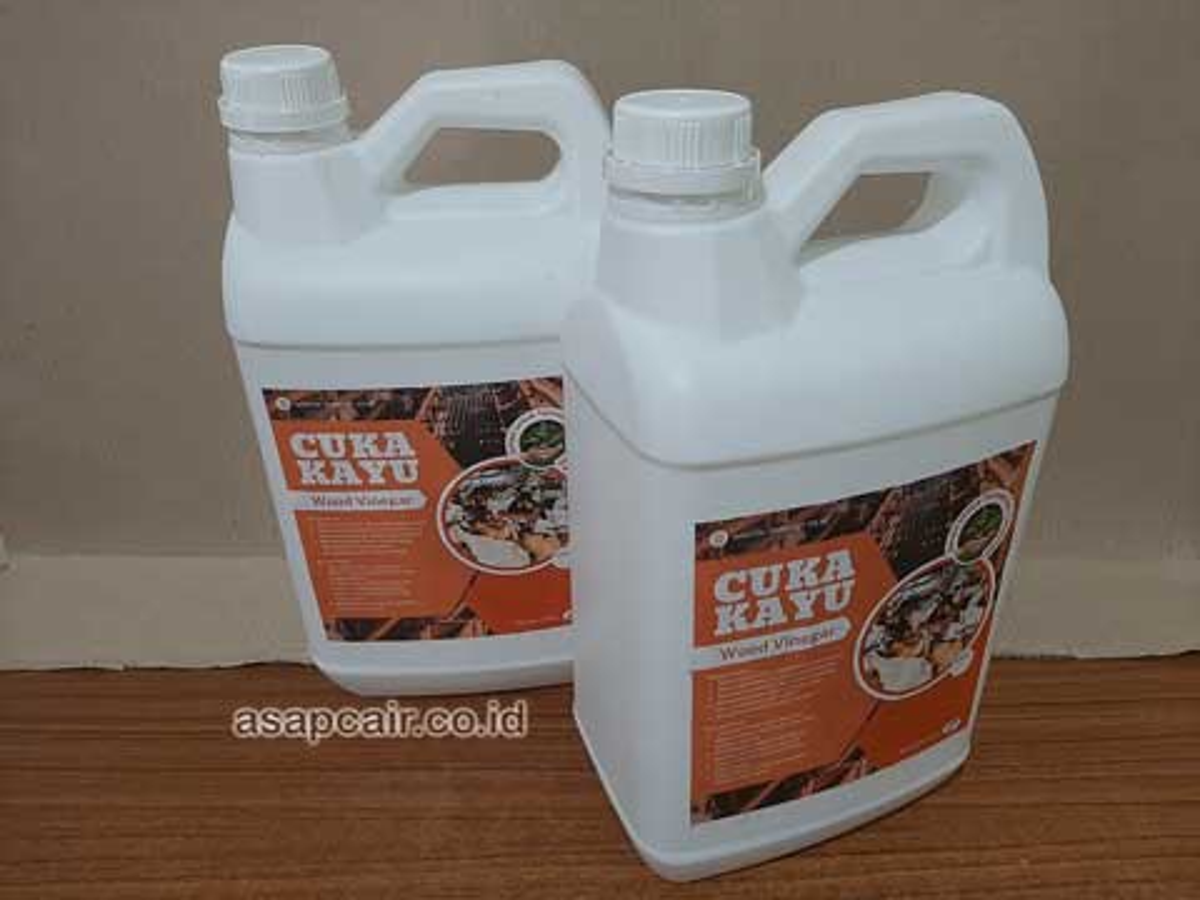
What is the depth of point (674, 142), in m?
0.303
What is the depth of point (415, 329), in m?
0.430
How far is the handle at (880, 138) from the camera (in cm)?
36.0
